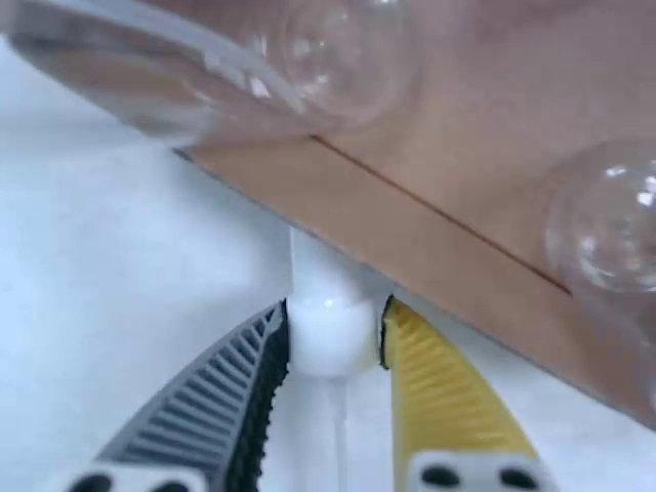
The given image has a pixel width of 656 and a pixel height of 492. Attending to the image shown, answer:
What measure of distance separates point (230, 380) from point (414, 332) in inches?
1.87

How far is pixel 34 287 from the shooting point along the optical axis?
0.471ft

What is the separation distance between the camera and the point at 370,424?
14.5cm

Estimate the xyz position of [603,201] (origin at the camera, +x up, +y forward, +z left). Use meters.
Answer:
(0.010, 0.109, -0.066)

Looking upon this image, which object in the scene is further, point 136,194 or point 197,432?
point 136,194

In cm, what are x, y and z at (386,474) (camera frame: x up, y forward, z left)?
(-7.5, 15.1, -2.2)

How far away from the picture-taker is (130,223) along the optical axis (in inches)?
5.22

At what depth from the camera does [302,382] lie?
144 millimetres

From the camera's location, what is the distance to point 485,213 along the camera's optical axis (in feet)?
0.378

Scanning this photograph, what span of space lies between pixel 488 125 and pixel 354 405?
0.090 m

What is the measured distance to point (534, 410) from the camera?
0.442ft

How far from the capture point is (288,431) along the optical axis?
15.0 cm

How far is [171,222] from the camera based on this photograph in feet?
0.431

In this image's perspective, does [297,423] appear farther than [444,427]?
Yes

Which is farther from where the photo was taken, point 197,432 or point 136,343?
point 136,343

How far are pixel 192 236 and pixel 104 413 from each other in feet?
0.246

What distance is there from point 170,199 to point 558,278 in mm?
104
